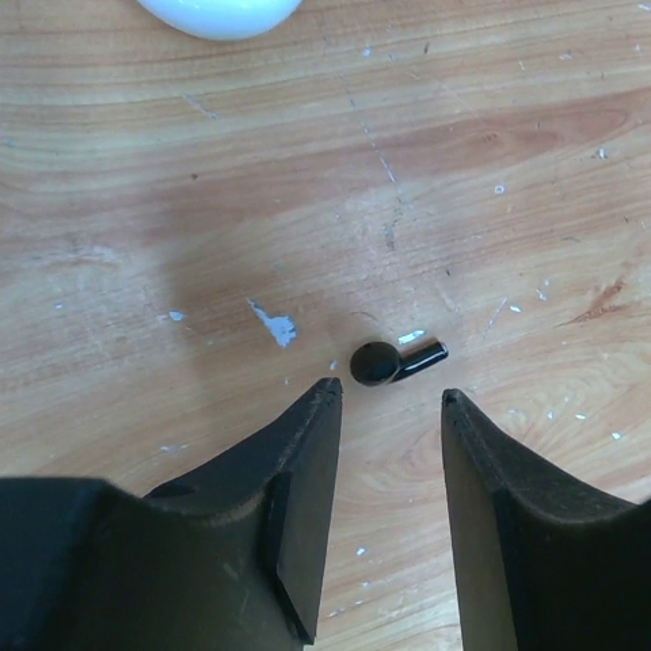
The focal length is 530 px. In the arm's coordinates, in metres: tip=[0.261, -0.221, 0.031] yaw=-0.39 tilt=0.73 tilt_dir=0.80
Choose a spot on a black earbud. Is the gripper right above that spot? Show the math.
Black earbud: at (376, 362)
Where the gripper would land: (369, 378)
Error right in the image: about 0.002 m
Error up in the image: about 0.004 m
Image right, in the arm's axes = (cos(yaw), sin(yaw)) = (cos(-0.39), sin(-0.39)) = (0.925, -0.380)
Image up, in the arm's axes = (-sin(yaw), cos(yaw)) = (0.380, 0.925)
Move = error right * image right + error up * image up = 0.002 * (0.925, -0.380) + 0.004 * (0.380, 0.925) = (0.003, 0.003) m
Goal = tip + move = (0.261, -0.221) + (0.003, 0.003) = (0.264, -0.218) m
Distance to move = sqrt(0.003^2 + 0.003^2) = 0.004 m
Lined up (within 0.02 m)? 0.004 < 0.02, so yes
